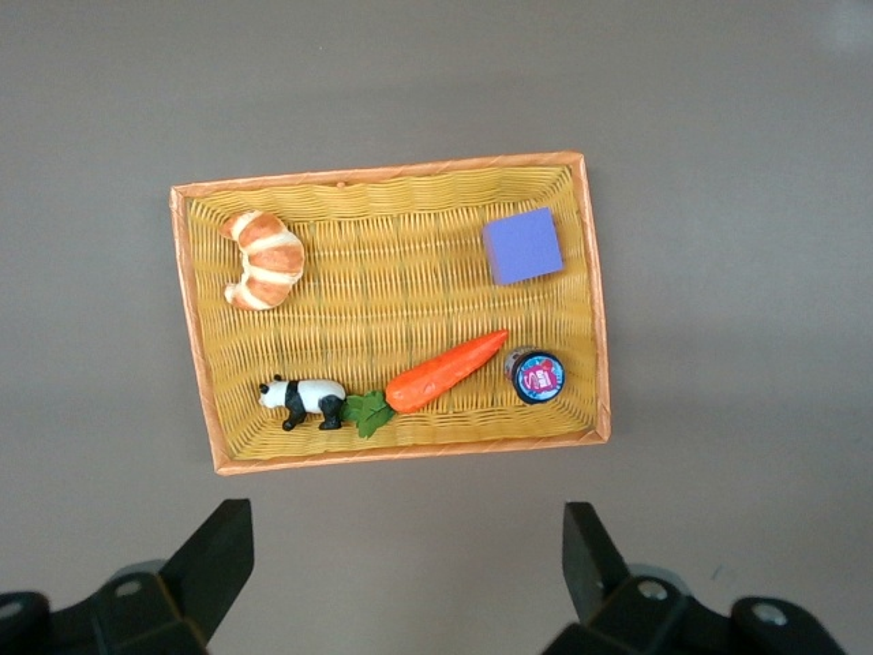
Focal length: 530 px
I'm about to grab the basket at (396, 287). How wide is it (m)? 0.277 m
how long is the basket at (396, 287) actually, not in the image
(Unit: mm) 397 mm
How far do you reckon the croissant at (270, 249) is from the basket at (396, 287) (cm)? 13.2 cm
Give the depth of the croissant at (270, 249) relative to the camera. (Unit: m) 0.512 m
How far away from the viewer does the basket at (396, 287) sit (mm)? 563 mm
